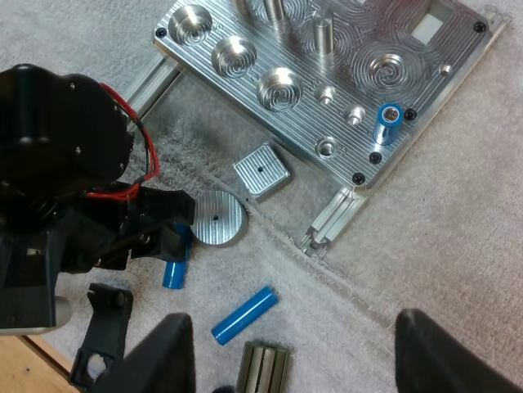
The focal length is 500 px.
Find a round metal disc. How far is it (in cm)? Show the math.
Location: (221, 219)
Opposite edges: (215, 246), (225, 193)
Apparent span = sqrt((225 - 215)^2 + (246 - 193)^2) = 54 px
Physical span ≈ 4.9 cm
Distance = focal length * physical span / apparent span = 500 * 4.9 / 54 = 45.4 cm
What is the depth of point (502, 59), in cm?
46.7
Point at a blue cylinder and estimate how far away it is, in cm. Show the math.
Location: (251, 310)
Opposite edges: (216, 338), (274, 292)
Apparent span = sqrt((274 - 216)^2 + (338 - 292)^2) = 74 px
Physical span ≈ 6.5 cm
Distance = focal length * physical span / apparent span = 500 * 6.5 / 74 = 43.9 cm
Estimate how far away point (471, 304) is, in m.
0.431
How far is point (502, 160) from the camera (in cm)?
45.0
